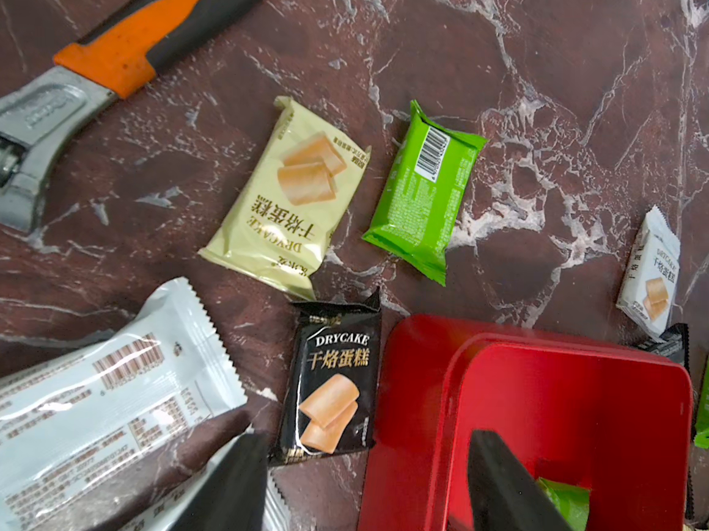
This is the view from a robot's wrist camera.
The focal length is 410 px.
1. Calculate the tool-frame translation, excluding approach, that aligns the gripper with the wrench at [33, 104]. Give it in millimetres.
117 millimetres to the left, 55 millimetres up
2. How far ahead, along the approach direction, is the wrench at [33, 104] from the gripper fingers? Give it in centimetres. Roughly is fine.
around 8 centimetres
